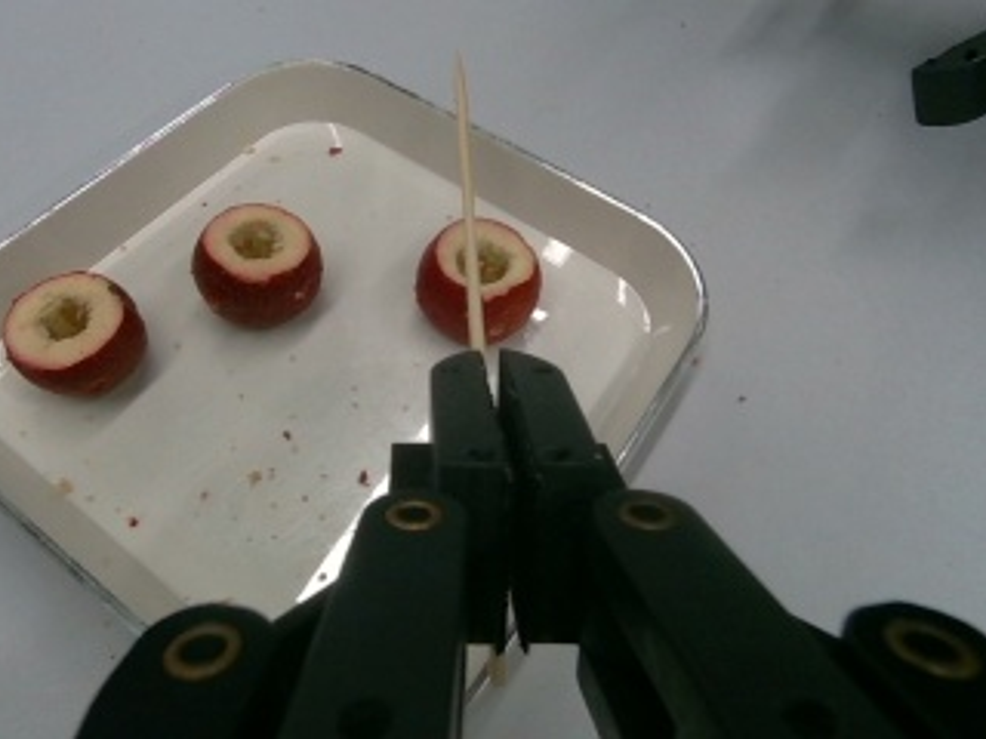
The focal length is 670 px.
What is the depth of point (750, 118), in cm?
23.0
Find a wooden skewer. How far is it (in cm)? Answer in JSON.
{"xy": [479, 331], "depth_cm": 14.5}
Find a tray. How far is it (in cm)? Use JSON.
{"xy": [192, 484], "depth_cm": 15.0}
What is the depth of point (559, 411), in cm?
8.5
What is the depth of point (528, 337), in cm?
17.6
